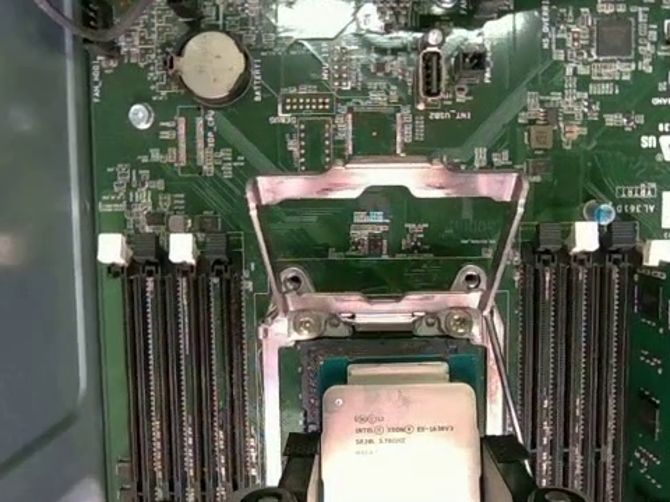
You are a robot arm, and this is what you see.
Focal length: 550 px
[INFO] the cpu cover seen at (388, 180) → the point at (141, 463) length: 12.0 cm
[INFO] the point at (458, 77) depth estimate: 16.3 cm
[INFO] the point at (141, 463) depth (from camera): 18.1 cm
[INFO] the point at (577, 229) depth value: 15.1 cm
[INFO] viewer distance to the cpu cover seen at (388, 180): 16.8 cm
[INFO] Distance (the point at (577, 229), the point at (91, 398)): 15.6 cm
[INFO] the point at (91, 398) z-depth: 17.8 cm
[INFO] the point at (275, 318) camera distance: 17.4 cm
